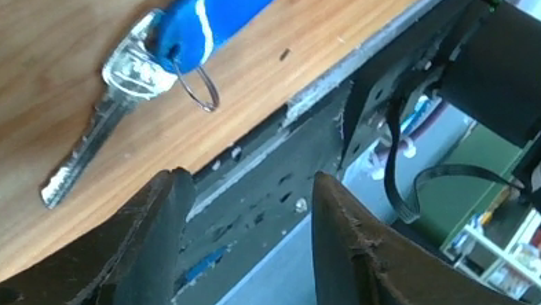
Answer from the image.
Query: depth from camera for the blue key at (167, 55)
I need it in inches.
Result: around 5.2 inches
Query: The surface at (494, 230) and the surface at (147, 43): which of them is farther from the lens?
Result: the surface at (494, 230)
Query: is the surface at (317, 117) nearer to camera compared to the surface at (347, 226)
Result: no
